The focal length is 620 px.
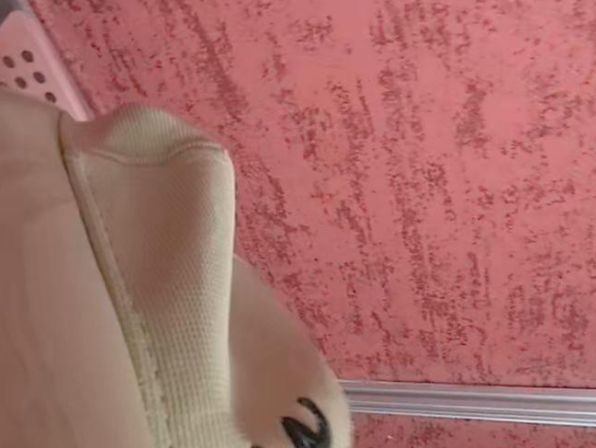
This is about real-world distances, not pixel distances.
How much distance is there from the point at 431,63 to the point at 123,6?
0.249 metres

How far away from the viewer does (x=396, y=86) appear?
1.804 feet

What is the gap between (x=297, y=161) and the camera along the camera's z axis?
2.046 feet

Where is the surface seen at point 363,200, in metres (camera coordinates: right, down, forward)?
(0.057, -0.019, 0.654)

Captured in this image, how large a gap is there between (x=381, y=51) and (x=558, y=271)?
310mm

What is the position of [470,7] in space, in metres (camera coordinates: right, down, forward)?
(0.113, -0.139, 0.495)

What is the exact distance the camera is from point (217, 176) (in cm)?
14.3

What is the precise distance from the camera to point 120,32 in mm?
537

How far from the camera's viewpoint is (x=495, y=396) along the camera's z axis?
0.884 metres

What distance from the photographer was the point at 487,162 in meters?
0.597

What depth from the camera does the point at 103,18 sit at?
527 mm

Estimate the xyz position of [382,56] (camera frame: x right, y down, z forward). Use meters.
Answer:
(0.058, -0.119, 0.530)

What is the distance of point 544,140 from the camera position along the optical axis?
1.886 feet

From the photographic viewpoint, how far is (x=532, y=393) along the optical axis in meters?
0.874

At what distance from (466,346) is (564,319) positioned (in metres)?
0.117
